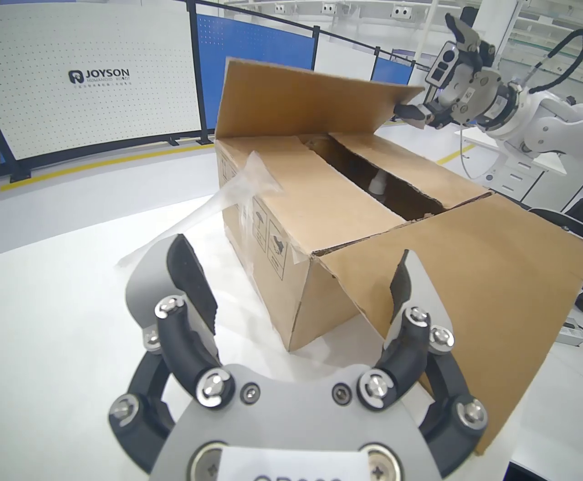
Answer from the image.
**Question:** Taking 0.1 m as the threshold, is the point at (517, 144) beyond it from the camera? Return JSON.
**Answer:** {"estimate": true}

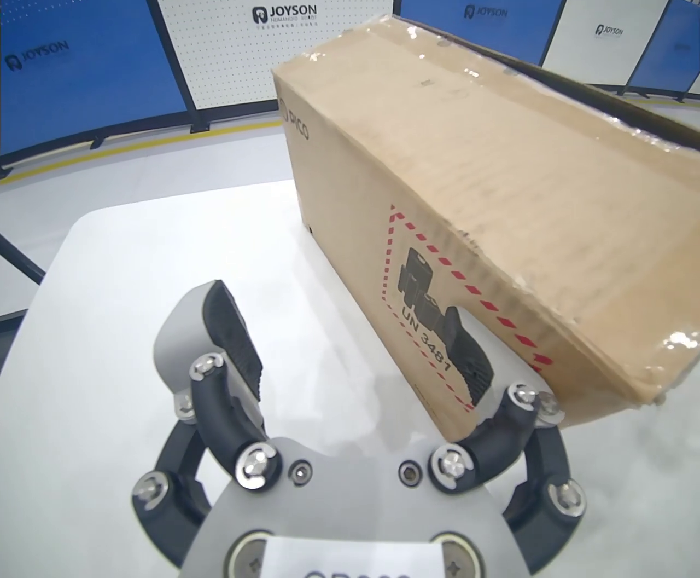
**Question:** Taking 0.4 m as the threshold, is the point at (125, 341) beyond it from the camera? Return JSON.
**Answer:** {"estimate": false}

